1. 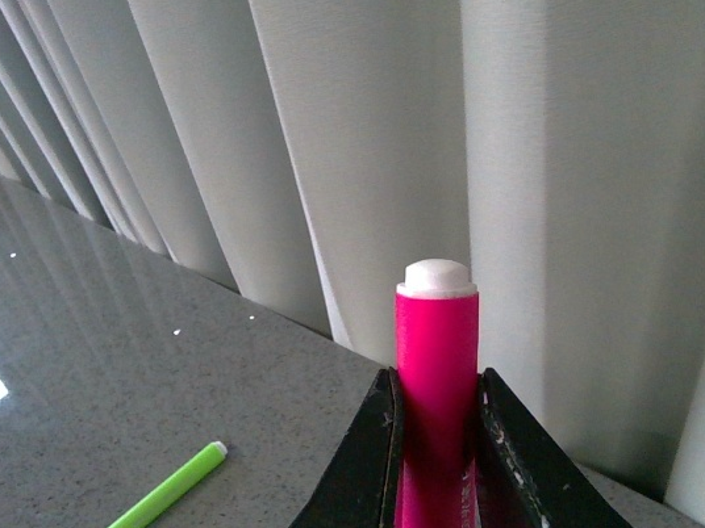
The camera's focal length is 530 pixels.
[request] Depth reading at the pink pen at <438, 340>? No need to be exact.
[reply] 87mm
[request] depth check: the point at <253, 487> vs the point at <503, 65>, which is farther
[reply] The point at <253, 487>
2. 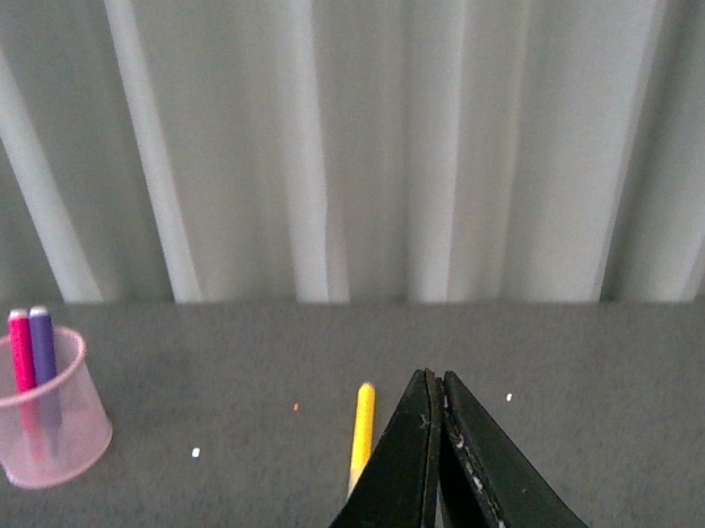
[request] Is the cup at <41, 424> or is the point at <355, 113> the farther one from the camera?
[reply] The point at <355, 113>
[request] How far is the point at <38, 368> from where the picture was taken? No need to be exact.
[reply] 418mm
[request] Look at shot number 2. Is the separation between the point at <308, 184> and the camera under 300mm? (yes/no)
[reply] No
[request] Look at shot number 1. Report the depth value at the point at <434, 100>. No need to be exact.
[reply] 301mm
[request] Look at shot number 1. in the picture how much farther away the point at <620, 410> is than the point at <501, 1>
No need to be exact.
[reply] 146mm
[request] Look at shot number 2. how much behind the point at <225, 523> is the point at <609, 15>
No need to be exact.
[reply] 91mm
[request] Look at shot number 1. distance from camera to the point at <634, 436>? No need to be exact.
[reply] 349mm
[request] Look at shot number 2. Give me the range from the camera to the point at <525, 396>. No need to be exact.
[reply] 492mm
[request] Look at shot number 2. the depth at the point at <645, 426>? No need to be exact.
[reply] 450mm
